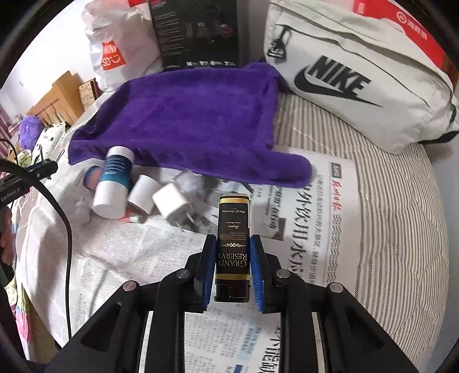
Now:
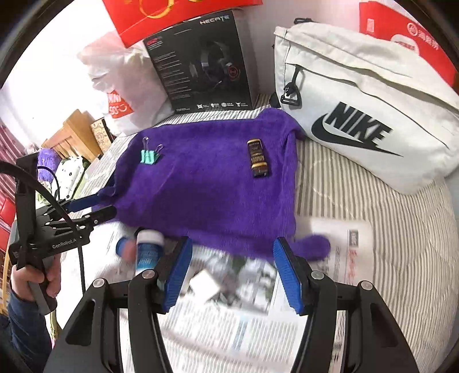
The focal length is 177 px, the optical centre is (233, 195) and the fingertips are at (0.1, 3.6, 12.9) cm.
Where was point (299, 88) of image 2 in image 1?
[285, 44]
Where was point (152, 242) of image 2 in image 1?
[120, 155]
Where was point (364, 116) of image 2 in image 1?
[344, 68]
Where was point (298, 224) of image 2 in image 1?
[276, 149]
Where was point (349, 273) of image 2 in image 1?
[335, 203]
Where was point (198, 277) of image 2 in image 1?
[163, 191]
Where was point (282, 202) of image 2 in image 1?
[260, 131]
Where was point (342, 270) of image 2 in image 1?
[326, 199]
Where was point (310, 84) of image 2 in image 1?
[296, 41]
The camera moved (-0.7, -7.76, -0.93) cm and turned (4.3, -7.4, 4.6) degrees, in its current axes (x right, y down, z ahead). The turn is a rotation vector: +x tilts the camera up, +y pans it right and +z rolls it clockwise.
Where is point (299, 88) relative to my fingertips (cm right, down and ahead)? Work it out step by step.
Match in image 1: (285, 44)
Lens distortion: too large to triangulate
Estimated depth ≈ 21.4 cm
Right of the camera ≈ 9.9 cm
Down from the camera ≈ -15.8 cm
Offset = (right, down, depth) − fingertips = (9.9, -15.8, 21.4) − (0.1, 3.6, 12.9) = (9.8, -19.4, 8.5) cm
Between the fingers? no
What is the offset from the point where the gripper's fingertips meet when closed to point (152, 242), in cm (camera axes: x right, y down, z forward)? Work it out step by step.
Match in image 1: (120, 155)
Lens distortion: too large to triangulate
Estimated depth ≈ 18.9 cm
Right of the camera ≈ -9.6 cm
Down from the camera ≈ 5.6 cm
Offset = (right, down, depth) − fingertips = (-9.6, 5.6, 18.9) − (0.1, 3.6, 12.9) = (-9.7, 2.0, 6.0) cm
Between the fingers? no
